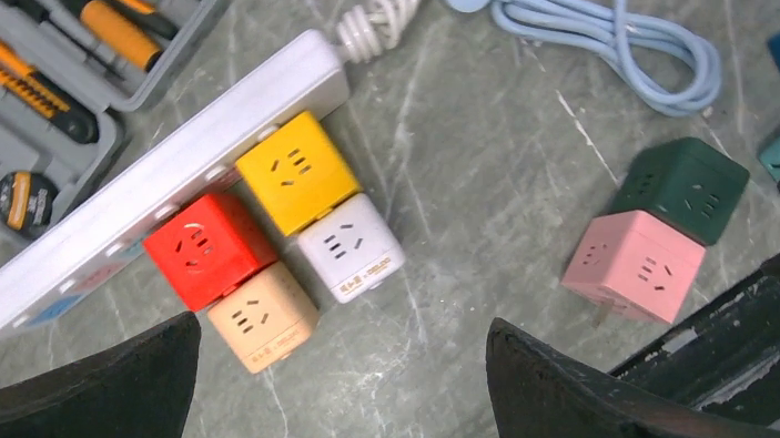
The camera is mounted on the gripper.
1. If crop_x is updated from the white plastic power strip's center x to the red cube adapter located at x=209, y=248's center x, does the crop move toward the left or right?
right
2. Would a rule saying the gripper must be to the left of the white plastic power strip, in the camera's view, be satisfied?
no
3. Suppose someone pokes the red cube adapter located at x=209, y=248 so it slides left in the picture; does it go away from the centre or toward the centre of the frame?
away from the centre
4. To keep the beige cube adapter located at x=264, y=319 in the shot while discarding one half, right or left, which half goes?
right
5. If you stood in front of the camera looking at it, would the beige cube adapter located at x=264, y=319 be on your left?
no
